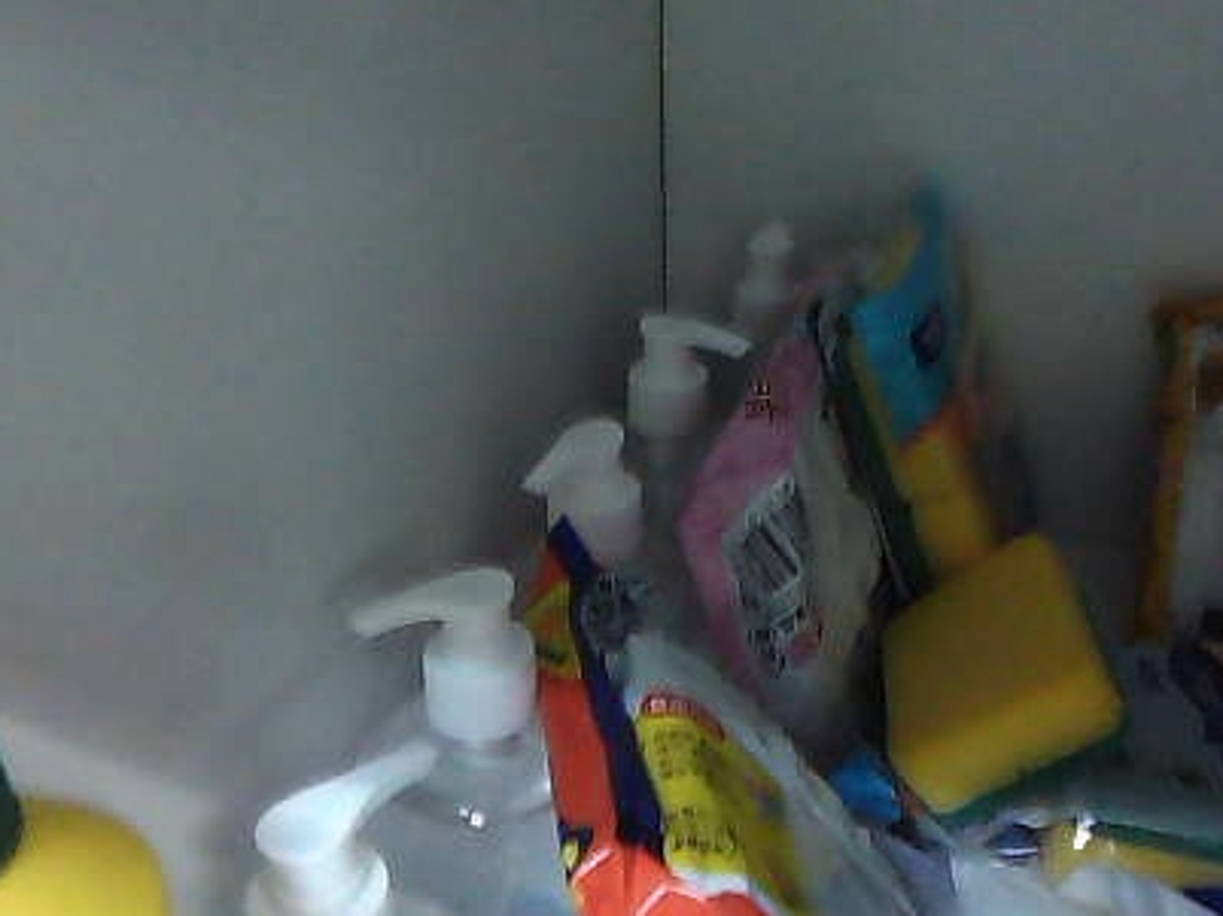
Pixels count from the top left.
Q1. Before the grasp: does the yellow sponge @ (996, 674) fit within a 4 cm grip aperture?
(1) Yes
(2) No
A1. (2)

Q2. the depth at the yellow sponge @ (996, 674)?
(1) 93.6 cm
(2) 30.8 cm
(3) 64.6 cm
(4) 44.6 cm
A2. (4)

